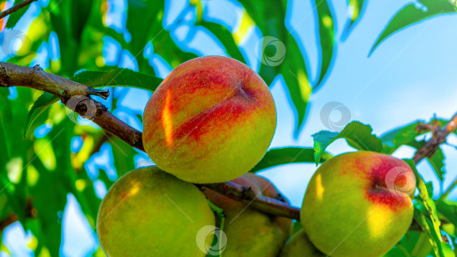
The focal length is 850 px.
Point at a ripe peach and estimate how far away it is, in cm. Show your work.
Pixel: (210, 120)
Edge pixels: (148, 153), (268, 89)
Apparent size = √((268 - 148)² + (153 - 89)²) = 136 px
Physical size ≈ 6.7 cm
Depth = focal length × physical size / apparent size = 850 × 6.7 / 136 = 41.9 cm
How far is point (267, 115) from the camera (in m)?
0.427
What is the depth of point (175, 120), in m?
0.416
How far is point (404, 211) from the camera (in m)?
0.443
